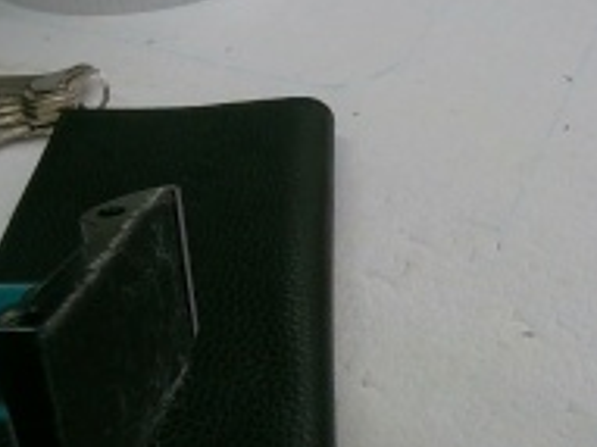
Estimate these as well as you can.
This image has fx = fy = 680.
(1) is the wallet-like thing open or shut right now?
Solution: It looks shut, lying flat on the pale surface.
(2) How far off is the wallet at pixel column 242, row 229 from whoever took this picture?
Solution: About 192 millimetres.
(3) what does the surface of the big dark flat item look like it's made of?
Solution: It looks like grained leather or a leather-like material.
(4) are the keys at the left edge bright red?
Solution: No, they're a silvery metal colour.
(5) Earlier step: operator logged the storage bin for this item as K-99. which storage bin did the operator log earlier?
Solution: The operator logged bin K-99.
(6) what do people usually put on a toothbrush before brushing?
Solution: Toothpaste
